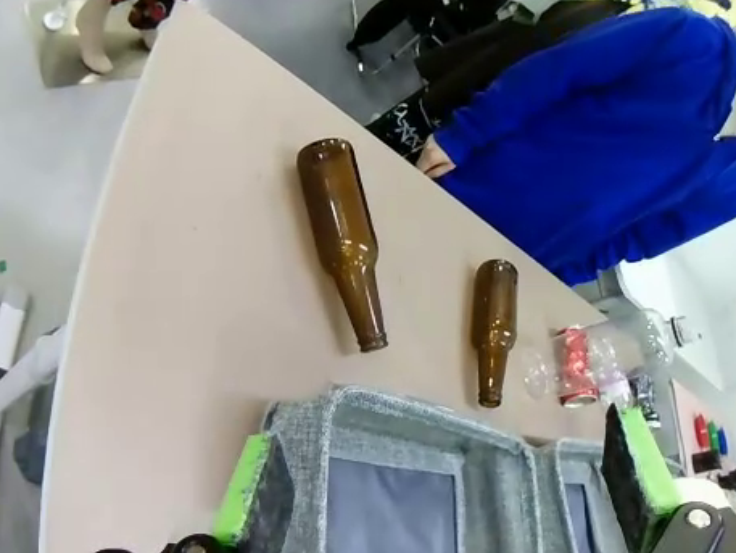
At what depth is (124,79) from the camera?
4.747 ft

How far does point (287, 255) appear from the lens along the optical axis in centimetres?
50.3

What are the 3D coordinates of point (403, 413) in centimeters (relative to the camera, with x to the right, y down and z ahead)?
(2.6, 10.6, 44.2)

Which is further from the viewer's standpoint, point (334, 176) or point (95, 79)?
point (95, 79)

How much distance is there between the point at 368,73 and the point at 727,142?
1.79 m

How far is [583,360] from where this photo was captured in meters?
0.82

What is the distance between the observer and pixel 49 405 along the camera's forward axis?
3.347ft

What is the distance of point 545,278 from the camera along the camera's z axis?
3.067 feet

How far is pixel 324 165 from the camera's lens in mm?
515

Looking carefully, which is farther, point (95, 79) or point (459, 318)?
point (95, 79)

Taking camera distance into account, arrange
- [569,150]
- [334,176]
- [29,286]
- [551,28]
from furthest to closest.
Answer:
[551,28] > [29,286] > [569,150] > [334,176]

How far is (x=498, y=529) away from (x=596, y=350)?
0.30 meters

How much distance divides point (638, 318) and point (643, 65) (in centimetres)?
46.0

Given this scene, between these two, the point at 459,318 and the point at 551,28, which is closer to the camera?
the point at 459,318

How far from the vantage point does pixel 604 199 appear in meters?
0.99

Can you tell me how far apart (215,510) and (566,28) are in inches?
50.26

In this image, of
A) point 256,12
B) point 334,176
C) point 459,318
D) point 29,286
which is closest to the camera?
point 334,176

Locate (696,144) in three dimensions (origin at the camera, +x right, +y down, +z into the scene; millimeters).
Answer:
(567, -234, 886)

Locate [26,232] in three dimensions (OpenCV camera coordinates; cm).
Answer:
(-75.9, -9.6, 114.1)

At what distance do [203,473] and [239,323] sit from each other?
0.12 metres

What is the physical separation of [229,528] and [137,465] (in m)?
0.27

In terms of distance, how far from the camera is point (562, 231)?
41.51 inches

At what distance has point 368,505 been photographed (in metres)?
0.47
